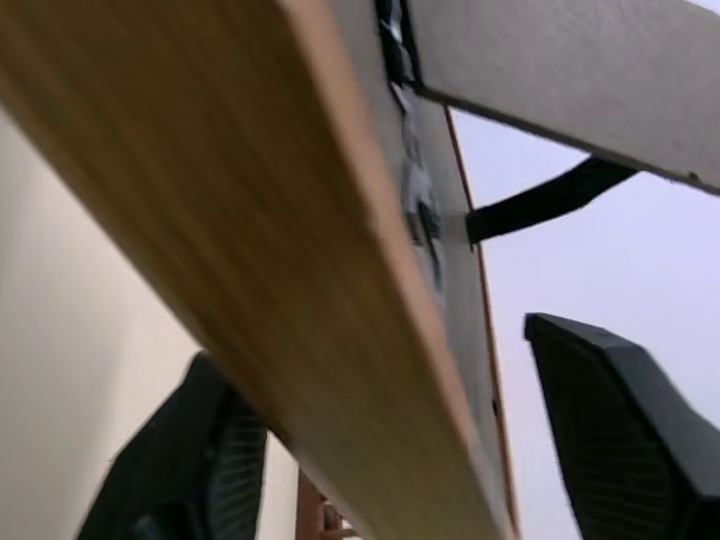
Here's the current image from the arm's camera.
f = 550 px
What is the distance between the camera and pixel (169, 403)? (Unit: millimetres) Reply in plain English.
Pixel (169, 403) appears at a camera distance of 74 millimetres.
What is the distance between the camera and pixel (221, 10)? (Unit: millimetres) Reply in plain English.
Pixel (221, 10) appears at a camera distance of 42 millimetres.
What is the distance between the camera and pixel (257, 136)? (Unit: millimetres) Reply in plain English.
Pixel (257, 136) appears at a camera distance of 47 millimetres.
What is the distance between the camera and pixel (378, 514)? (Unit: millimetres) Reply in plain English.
Pixel (378, 514) appears at a camera distance of 79 millimetres.
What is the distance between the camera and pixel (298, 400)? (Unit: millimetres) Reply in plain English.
Pixel (298, 400) appears at a camera distance of 62 millimetres.
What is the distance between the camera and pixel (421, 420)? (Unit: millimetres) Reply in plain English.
Pixel (421, 420) appears at a camera distance of 63 millimetres.
